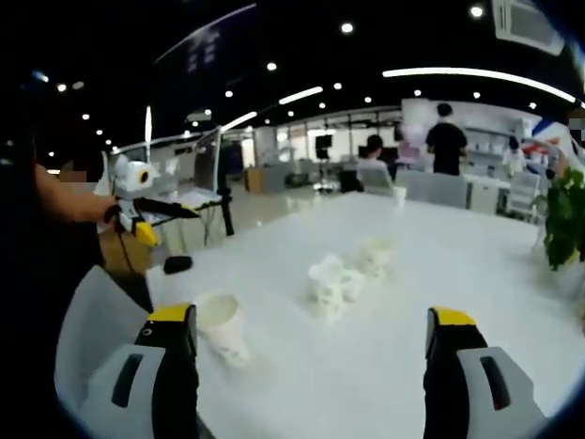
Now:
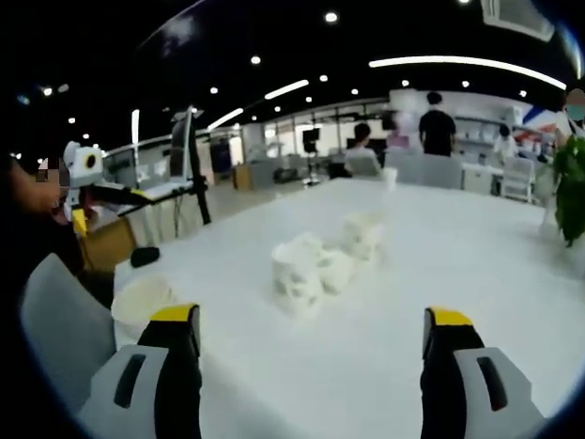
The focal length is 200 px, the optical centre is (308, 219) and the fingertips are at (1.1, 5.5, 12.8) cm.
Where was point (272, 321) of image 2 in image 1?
[303, 323]
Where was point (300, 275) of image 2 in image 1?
[329, 289]
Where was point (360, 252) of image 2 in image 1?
[371, 270]
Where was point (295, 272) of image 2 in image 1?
[325, 286]
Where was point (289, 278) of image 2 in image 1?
[321, 291]
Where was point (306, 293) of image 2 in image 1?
[332, 302]
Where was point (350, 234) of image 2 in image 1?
[364, 255]
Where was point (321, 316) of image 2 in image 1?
[343, 321]
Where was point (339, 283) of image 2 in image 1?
[355, 294]
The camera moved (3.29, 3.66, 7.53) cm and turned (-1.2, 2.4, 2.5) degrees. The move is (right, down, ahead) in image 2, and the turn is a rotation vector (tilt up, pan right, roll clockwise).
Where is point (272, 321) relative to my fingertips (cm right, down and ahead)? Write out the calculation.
Match in image 1: (303, 323)
Lens distortion: too large to triangulate
Estimated depth ≈ 21.8 cm
Right of the camera ≈ -4.4 cm
Down from the camera ≈ 12.3 cm
From the fingertips = (right, down, depth) - fingertips = (-4.4, 12.3, 21.8) - (1.1, 5.5, 12.8) = (-5.5, 6.8, 9.0) cm
Between the fingers? no
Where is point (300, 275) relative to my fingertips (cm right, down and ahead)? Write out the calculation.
Match in image 1: (329, 289)
Lens distortion: too large to triangulate
Estimated depth ≈ 21.8 cm
Right of the camera = (x - centre x) · depth / focal length = (300 - 308) · 21.8 / 200 = -0.9 cm
Down from the camera = (y - centre y) · depth / focal length = (275 - 219) · 21.8 / 200 = 6.1 cm
From the fingertips = (right, down, depth) - fingertips = (-0.9, 6.1, 21.8) - (1.1, 5.5, 12.8) = (-2.0, 0.6, 9.0) cm
Between the fingers? no
